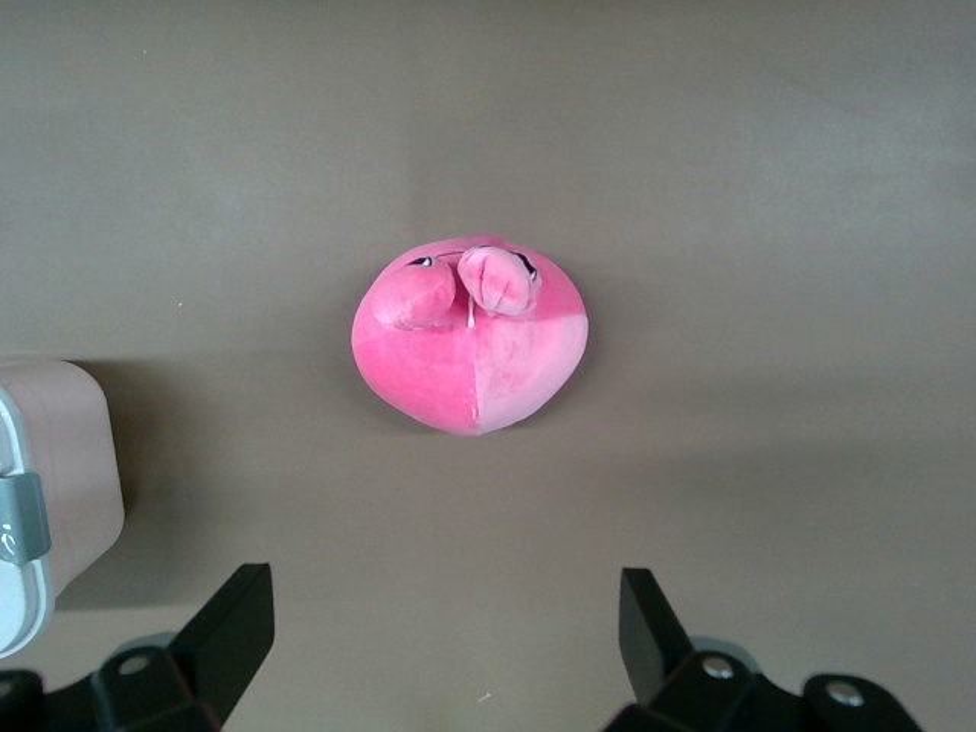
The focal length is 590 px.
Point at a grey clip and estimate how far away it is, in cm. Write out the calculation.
Position in the image: (25, 534)
Opposite edges: (25, 473), (25, 563)
Span in pixels = 563 - 473 = 90 px
True span ≈ 6.4 cm
Distance = focal length × true span / span in pixels = 590 × 6.4 / 90 = 42.0 cm
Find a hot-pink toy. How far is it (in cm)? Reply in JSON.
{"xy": [468, 328], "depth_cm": 40.0}
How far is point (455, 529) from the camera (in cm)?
58.3
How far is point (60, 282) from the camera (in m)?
0.547
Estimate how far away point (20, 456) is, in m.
0.423
